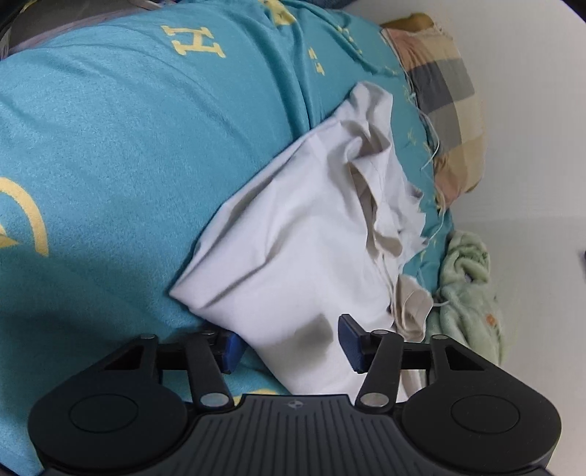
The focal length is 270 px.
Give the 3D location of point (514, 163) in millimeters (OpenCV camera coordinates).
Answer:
(1088, -458, 980)

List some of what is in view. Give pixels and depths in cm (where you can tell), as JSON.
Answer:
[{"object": "white garment", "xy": [300, 227]}, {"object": "bed", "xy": [110, 165], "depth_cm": 11.2}]

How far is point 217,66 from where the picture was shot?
16.7cm

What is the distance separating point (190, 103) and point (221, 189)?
6.3cm

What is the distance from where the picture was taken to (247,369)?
16.1 cm

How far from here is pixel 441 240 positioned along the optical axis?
2.855 ft

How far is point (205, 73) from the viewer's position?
0.521 feet

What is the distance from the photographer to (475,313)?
1.903 ft

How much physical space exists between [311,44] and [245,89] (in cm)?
17.3

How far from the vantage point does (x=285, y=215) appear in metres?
0.176

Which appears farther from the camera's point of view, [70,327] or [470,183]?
[470,183]

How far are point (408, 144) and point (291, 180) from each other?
521 millimetres

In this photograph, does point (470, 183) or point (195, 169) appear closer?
point (195, 169)

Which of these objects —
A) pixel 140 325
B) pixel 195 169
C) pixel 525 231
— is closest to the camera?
pixel 140 325

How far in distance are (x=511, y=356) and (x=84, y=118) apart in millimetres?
1191

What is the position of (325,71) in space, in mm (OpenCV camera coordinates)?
(39, -237, 293)

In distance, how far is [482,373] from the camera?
0.062 meters

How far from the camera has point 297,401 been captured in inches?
2.39
